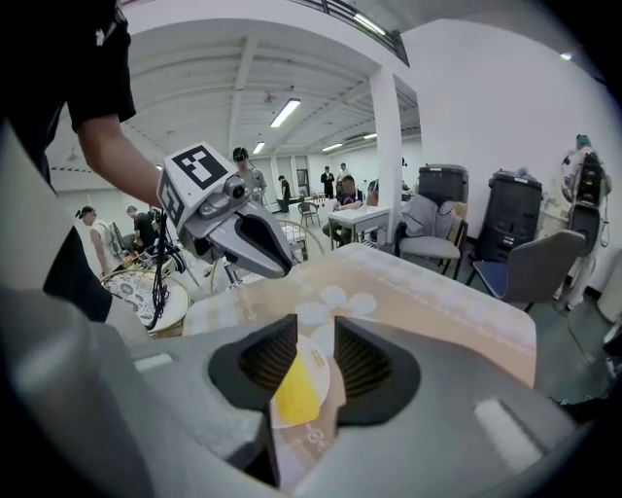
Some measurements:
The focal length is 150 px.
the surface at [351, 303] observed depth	0.307 metres.
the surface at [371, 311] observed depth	0.279 metres.
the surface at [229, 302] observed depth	0.331 metres.
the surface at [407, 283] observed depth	0.334 metres.
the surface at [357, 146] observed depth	4.714 metres.
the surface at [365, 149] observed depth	4.786 metres.
